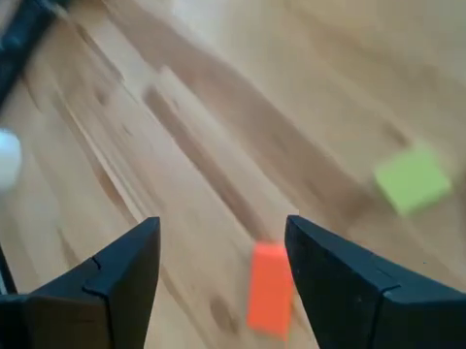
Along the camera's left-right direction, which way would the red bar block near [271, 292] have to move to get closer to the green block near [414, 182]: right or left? Right
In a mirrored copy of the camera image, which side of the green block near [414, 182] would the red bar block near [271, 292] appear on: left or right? Right
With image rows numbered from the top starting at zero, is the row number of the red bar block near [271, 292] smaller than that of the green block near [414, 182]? No
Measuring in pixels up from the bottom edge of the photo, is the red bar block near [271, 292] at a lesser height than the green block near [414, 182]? Yes
